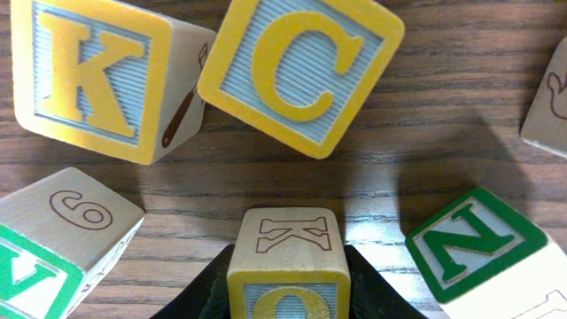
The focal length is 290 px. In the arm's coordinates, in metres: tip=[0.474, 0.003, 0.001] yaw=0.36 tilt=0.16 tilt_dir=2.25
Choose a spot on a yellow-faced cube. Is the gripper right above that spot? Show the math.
Yellow-faced cube: at (288, 276)
Where the gripper would land: (282, 261)
Error right in the picture: about 0.003 m
Error up in the picture: about 0.013 m (as if seen from straight overhead; perspective puts the point's pixel below the landing spot)
Picture right, in the arm's axes = (cos(yaw), sin(yaw)) = (cos(0.36), sin(0.36)) = (0.936, 0.352)
Picture up, in the arm's axes = (-sin(yaw), cos(yaw)) = (-0.352, 0.936)
Move = error right * picture right + error up * picture up = 0.003 * (0.936, 0.352) + 0.013 * (-0.352, 0.936) = (-0.002, 0.013) m
Target = tip + move = (0.474, 0.003) + (-0.002, 0.013) = (0.472, 0.016) m
Distance to move = sqrt((-0.002)^2 + 0.013^2) = 0.013 m
Lined up (within 0.02 m)? 0.013 < 0.02, so yes
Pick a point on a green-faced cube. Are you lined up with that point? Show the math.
Green-faced cube: at (491, 261)
Where the gripper would land: (282, 261)
Error right in the picture: about 0.051 m
Error up in the picture: about 0.017 m
Picture right, in the arm's axes = (cos(yaw), sin(yaw)) = (cos(0.36), sin(0.36)) = (0.936, 0.352)
Picture up, in the arm's axes = (-sin(yaw), cos(yaw)) = (-0.352, 0.936)
Move = error right * picture right + error up * picture up = 0.051 * (0.936, 0.352) + 0.017 * (-0.352, 0.936) = (0.042, 0.034) m
Target = tip + move = (0.474, 0.003) + (0.042, 0.034) = (0.516, 0.037) m
Distance to move = sqrt(0.042^2 + 0.034^2) = 0.054 m
Lined up (within 0.02 m)? 0.054 >= 0.02, so no
